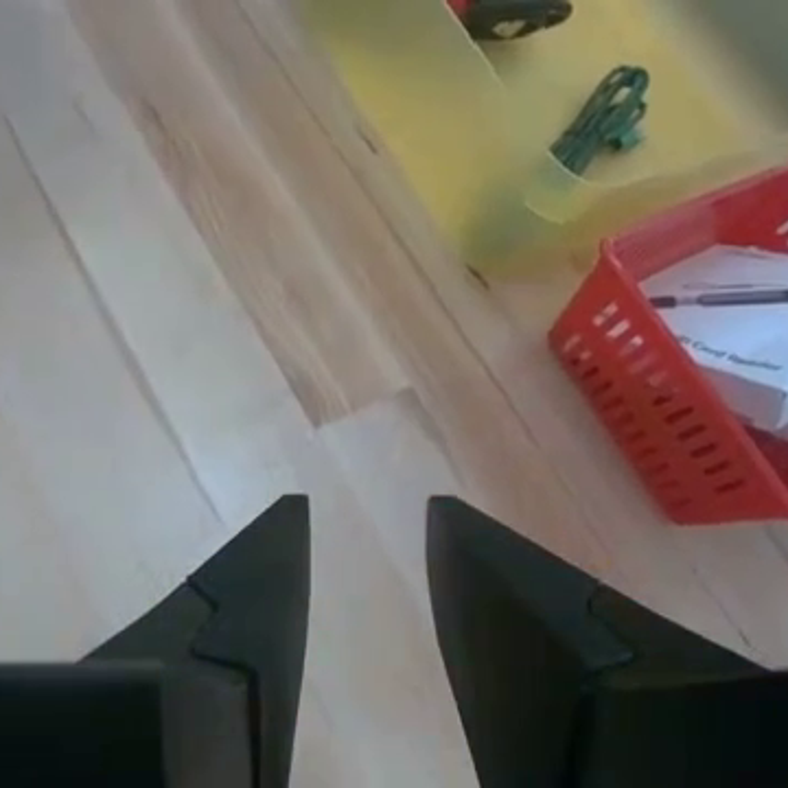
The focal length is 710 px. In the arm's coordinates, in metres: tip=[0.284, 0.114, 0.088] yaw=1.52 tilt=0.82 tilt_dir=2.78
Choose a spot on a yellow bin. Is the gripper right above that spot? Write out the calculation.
Yellow bin: at (773, 84)
Spot straight below the gripper: (216, 608)
Error right in the image ≈ 0.299 m
Error up in the image ≈ 0.297 m
Image right, in the arm's axes = (cos(yaw), sin(yaw)) = (cos(1.52), sin(1.52)) = (0.051, 0.999)
Image up, in the arm's axes = (-sin(yaw), cos(yaw)) = (-0.999, 0.051)
Move = error right × image right + error up × image up = 0.299 × (0.051, 0.999) + 0.297 × (-0.999, 0.051) = (-0.281, 0.314) m
Goal = tip + move = (0.284, 0.114) + (-0.281, 0.314) = (0.003, 0.428) m
Length of the move = √((-0.281)² + 0.314²) = 0.421 m
Lined up (within 0.02 m)? 0.421 ≥ 0.02, so no
